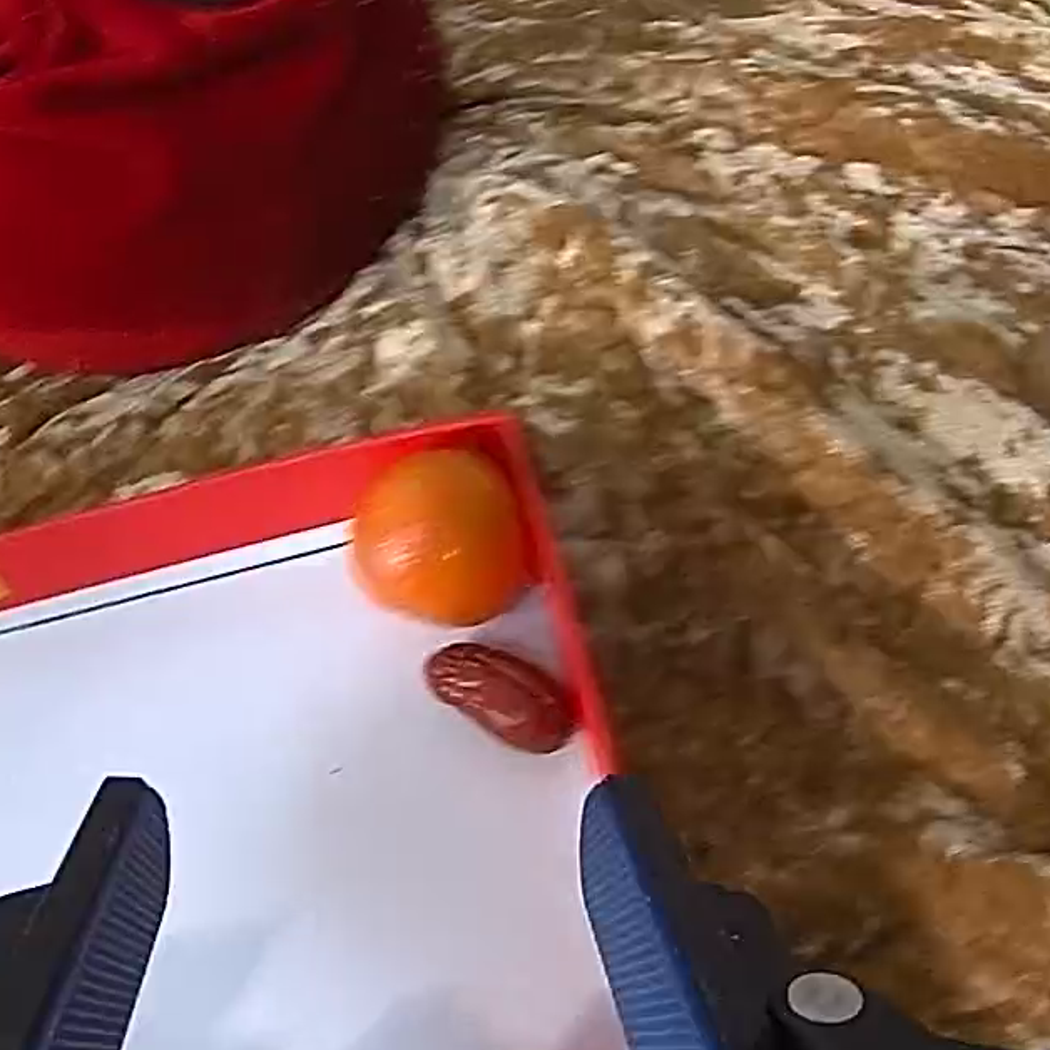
If the red velvet drawstring pouch @ <149, 119> started tipping sideways toward the small orange mandarin @ <437, 534>, which side of the red velvet drawstring pouch @ <149, 119>, right or left as the camera sees it, would need a brace?

Right

If you traced a finger across the picture starting from its right side, would it hit the small orange mandarin @ <437, 534> after the red velvet drawstring pouch @ <149, 119>?

No

